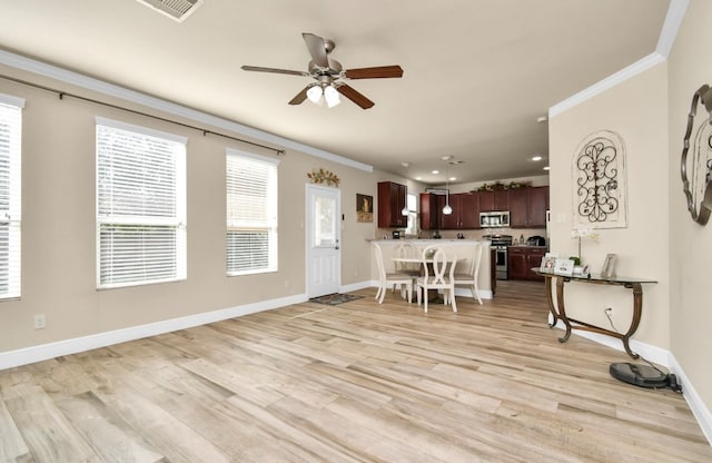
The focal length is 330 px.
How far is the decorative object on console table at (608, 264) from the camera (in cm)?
309.8
